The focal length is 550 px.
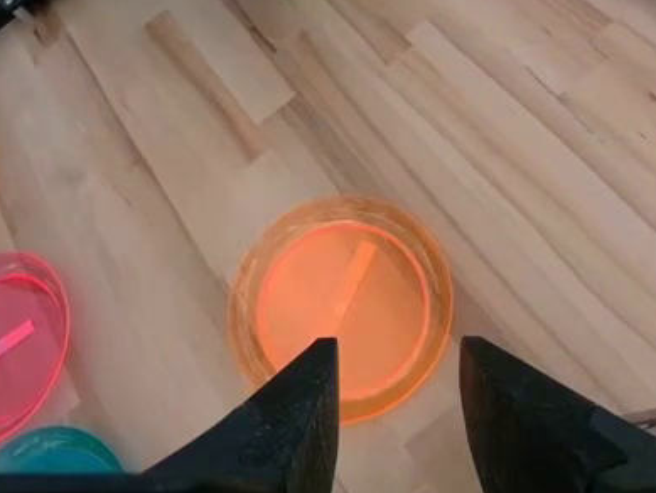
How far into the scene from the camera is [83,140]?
0.508 m

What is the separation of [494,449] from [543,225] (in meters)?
0.301

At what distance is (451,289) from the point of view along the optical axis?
0.362m

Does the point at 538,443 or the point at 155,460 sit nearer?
the point at 538,443

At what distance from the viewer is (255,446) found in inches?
2.48

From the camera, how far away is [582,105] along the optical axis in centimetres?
38.0

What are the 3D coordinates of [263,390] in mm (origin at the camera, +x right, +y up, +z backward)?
(-9, -21, -80)

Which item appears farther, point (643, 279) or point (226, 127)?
point (226, 127)

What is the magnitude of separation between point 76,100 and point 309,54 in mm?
230

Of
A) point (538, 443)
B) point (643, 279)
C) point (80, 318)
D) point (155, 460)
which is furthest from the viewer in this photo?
point (80, 318)

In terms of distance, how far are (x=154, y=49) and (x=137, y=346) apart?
0.914 ft

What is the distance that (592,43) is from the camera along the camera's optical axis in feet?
1.294

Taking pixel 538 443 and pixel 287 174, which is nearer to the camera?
pixel 538 443

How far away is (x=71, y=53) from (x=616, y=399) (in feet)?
1.833

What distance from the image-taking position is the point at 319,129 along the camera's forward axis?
438mm

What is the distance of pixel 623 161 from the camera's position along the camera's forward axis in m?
0.358

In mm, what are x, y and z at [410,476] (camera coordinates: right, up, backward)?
(51, -142, -330)

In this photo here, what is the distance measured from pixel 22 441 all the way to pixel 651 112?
51.1 centimetres

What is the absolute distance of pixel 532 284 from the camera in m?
0.349

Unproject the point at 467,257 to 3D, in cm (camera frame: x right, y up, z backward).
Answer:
(9.5, -0.8, -36.8)

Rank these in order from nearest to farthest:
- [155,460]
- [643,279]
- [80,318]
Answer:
[643,279], [155,460], [80,318]

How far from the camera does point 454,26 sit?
1.426ft

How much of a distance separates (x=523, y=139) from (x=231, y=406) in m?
0.277
